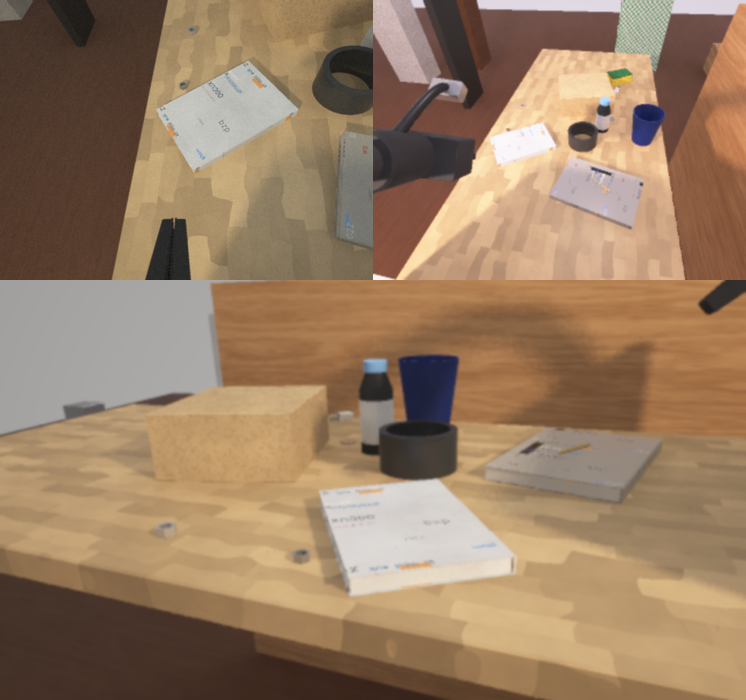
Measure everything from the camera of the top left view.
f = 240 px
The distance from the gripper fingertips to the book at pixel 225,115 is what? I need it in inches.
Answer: From the end effector fingertips to the book at pixel 225,115 it is 10 in.
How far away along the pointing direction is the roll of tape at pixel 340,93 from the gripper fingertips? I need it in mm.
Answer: Only counting the approach direction, the roll of tape at pixel 340,93 is forward of the fingertip plane by 220 mm.
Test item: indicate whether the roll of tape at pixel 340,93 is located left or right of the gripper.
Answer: Relative to the gripper, the roll of tape at pixel 340,93 is on the right.
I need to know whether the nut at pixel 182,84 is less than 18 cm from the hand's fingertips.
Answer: no
